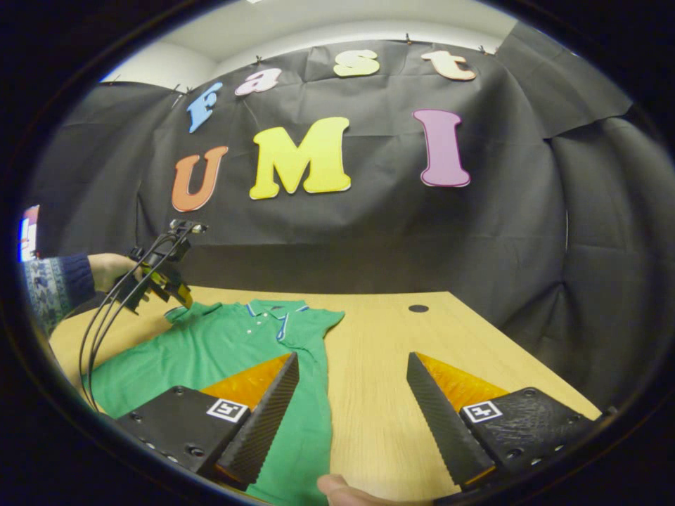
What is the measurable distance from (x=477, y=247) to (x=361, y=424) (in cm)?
61.4

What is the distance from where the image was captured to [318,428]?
7.01 inches

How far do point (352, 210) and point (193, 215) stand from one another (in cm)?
63.2

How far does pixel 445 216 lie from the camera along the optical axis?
593 millimetres

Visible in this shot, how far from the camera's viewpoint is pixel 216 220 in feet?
2.424

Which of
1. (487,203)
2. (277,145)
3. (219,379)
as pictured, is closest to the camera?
(219,379)

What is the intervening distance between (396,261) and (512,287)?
0.395 m

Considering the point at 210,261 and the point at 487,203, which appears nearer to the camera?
the point at 487,203

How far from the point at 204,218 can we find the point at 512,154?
1128 mm

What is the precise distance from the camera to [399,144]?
23.42 inches

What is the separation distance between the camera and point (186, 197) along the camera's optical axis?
2.504ft

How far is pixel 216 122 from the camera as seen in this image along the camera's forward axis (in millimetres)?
756

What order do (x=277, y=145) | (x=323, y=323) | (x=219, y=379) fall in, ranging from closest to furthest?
(x=219, y=379) < (x=323, y=323) < (x=277, y=145)

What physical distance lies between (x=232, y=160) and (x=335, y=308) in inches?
28.44

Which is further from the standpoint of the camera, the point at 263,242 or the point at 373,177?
the point at 263,242

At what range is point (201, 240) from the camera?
0.748 metres

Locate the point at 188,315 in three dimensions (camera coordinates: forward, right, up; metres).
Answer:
(0.477, -0.400, -0.180)

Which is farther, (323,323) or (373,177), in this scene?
(373,177)

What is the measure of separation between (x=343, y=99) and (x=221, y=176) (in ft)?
1.853

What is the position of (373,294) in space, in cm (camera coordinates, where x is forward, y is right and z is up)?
(66.1, 10.8, -14.3)

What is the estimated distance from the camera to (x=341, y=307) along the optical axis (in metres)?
0.579

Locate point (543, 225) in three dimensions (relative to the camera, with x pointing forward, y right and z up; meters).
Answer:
(0.485, 0.651, 0.108)

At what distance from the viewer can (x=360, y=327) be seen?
44.8 centimetres
